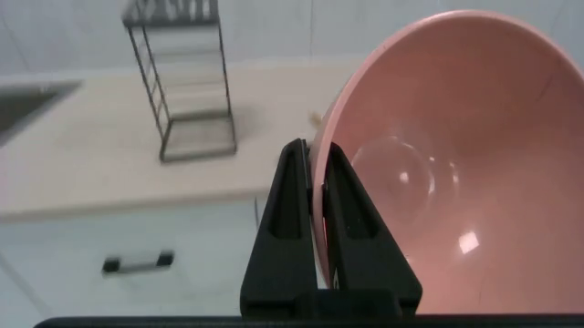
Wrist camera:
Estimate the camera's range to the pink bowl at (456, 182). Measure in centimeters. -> 16cm
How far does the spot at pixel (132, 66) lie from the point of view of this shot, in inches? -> 33in
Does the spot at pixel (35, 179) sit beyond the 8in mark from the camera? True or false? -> true
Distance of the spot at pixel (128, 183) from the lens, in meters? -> 0.41m
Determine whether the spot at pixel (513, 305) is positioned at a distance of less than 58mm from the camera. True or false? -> false
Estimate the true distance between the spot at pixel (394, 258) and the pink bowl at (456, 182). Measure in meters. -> 0.12m
